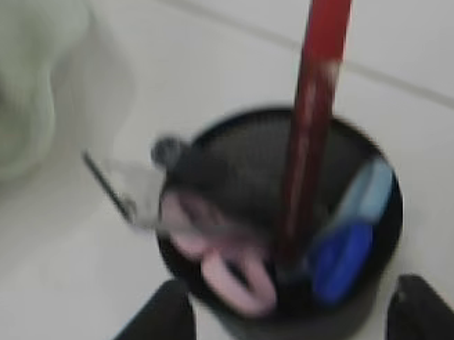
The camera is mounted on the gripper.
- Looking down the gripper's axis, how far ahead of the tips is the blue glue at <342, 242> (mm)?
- 77 millimetres from the fingertips.
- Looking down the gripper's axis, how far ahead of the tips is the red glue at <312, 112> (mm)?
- 81 millimetres from the fingertips.
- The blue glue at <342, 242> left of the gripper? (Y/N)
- N
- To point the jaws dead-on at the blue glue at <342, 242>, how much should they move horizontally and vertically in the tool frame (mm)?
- Go 18 millimetres to the right and 37 millimetres down.
